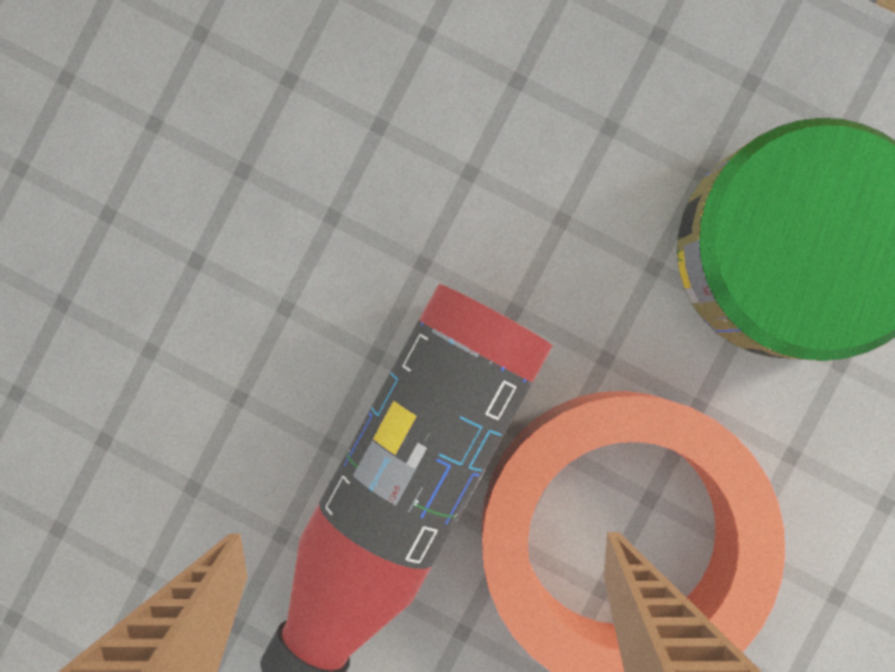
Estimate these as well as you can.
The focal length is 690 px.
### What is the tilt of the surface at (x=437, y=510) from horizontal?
37 deg.

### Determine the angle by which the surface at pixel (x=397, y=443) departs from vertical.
69 deg.

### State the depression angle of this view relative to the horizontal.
88 deg.

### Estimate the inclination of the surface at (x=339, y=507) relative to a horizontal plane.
42 deg.

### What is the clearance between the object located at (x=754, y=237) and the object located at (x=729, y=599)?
1.2 in.

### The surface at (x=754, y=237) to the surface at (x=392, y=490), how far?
5.9 in.

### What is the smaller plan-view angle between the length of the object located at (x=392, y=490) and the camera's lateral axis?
61 deg.

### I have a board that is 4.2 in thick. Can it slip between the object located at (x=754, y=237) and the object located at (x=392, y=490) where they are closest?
Nope.

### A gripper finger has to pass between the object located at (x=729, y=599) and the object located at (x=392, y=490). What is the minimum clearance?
0.2 in.

